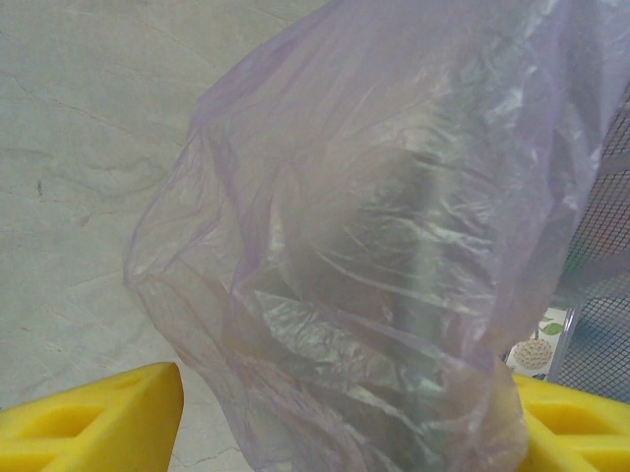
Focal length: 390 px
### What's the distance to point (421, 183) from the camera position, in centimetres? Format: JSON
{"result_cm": 6.1}

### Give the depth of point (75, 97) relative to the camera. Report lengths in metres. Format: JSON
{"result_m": 0.330}

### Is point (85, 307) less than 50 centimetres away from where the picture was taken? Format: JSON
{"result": true}

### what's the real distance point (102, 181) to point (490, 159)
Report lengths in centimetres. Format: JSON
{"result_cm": 32.8}

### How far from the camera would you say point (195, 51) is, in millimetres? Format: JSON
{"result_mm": 379}

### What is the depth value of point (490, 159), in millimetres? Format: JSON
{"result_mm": 62}

